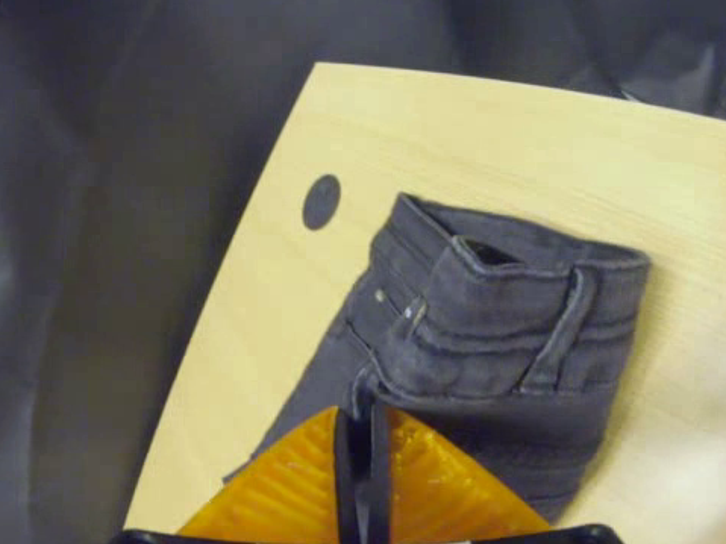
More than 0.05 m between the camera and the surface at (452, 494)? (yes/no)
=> Yes
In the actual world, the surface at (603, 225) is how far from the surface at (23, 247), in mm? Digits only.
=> 490
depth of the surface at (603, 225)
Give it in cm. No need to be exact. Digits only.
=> 21
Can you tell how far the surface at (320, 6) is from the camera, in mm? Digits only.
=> 453
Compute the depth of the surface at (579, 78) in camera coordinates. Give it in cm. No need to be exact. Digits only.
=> 76
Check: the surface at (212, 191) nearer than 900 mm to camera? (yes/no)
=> Yes
